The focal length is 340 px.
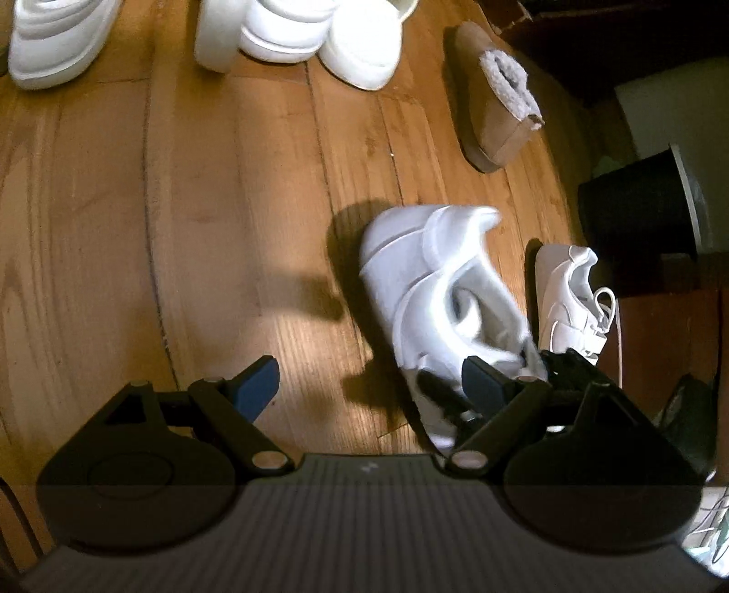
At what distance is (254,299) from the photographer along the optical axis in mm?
214

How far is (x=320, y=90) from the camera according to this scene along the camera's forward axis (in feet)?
0.83

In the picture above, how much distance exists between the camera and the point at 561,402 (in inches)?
3.30

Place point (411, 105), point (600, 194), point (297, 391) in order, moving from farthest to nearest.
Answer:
point (600, 194), point (411, 105), point (297, 391)

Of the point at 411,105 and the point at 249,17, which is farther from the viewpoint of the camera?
the point at 411,105

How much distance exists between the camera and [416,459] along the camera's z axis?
0.06m

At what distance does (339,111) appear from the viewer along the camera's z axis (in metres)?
0.27

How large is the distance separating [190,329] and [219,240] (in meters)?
0.06

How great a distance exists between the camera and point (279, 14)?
17.3 centimetres

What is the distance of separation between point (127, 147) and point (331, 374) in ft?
0.72

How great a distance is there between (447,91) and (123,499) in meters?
0.45

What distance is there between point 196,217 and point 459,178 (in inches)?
10.37

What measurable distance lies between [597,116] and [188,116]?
102.5cm

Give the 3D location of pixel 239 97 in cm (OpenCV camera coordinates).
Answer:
(-10.0, -14.7, 21.3)

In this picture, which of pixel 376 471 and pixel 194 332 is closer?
pixel 376 471

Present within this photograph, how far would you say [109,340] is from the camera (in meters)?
0.16

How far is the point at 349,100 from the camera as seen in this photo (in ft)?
0.89

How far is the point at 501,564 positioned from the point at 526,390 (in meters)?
0.06

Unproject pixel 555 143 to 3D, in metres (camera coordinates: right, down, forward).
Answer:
(0.350, -0.283, 0.530)

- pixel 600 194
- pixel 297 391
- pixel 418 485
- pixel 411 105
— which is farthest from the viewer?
pixel 600 194

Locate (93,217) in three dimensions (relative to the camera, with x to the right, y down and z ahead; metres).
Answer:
(-0.174, -0.047, 0.156)

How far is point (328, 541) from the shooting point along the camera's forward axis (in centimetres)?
4.2

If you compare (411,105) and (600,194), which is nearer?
(411,105)
